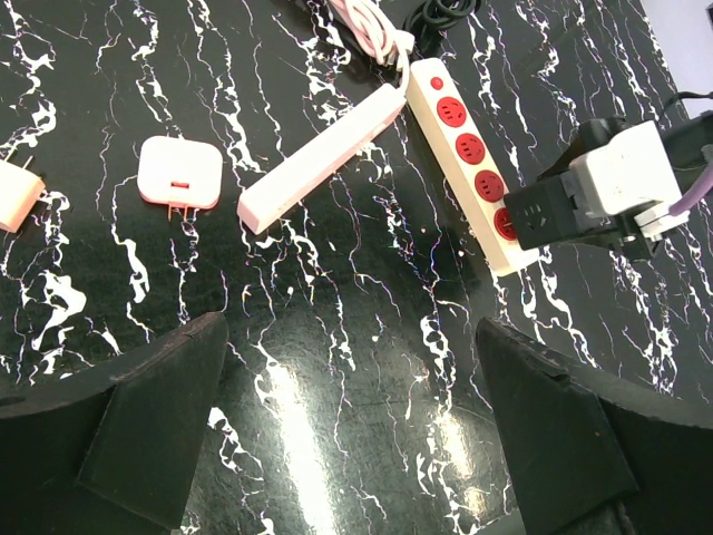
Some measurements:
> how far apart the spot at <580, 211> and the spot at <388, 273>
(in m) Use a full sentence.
The vector from the spot at <580, 211> to the spot at <388, 273> has a length of 0.184 m.
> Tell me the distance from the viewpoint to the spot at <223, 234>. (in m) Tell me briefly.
The depth of the spot at <223, 234> is 0.379 m.
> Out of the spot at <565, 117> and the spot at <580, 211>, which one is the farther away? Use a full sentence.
Depth comparison of the spot at <565, 117> and the spot at <580, 211>: the farther is the spot at <565, 117>.
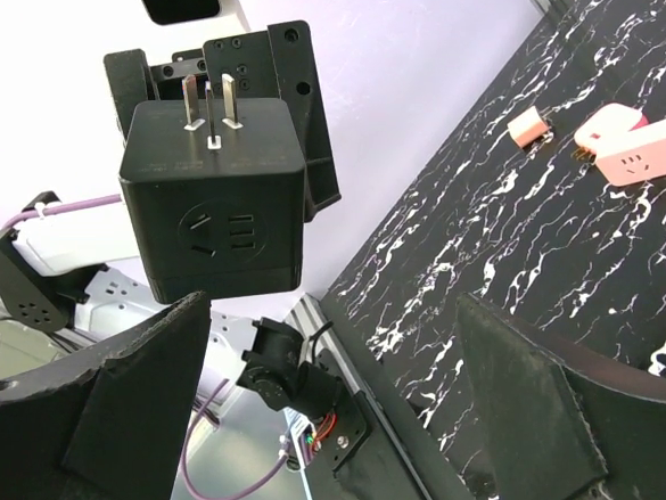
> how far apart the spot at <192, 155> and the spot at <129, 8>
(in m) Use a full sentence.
The vector from the spot at <192, 155> to the spot at <129, 8> has a length of 0.686 m.
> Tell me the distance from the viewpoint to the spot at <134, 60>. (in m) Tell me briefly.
The depth of the spot at <134, 60> is 0.234 m.
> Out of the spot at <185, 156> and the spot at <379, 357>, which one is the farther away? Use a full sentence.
Depth comparison of the spot at <185, 156> and the spot at <379, 357>: the farther is the spot at <379, 357>.
